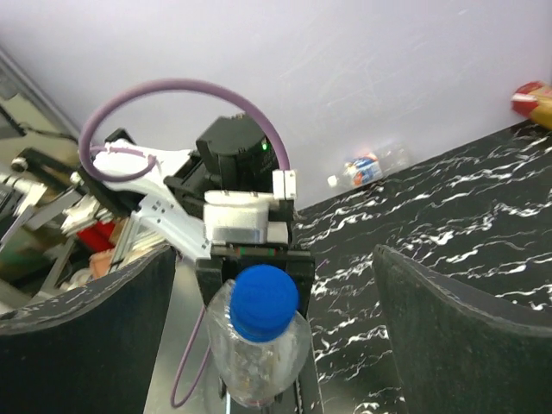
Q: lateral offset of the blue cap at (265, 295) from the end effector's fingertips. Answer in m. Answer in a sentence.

The lateral offset of the blue cap at (265, 295) from the gripper fingertips is 0.004 m to the left.

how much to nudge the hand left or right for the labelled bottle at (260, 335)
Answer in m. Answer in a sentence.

The left/right gap between the gripper fingers and the labelled bottle at (260, 335) measures 0.007 m to the left.

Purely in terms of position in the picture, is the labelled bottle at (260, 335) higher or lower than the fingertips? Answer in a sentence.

In the picture, the labelled bottle at (260, 335) appears lower than the fingertips.

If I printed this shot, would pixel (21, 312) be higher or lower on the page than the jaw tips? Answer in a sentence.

Pixel (21, 312) is lower in the shot.

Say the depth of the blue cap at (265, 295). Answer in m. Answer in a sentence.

The blue cap at (265, 295) sits 0.147 m from the camera.

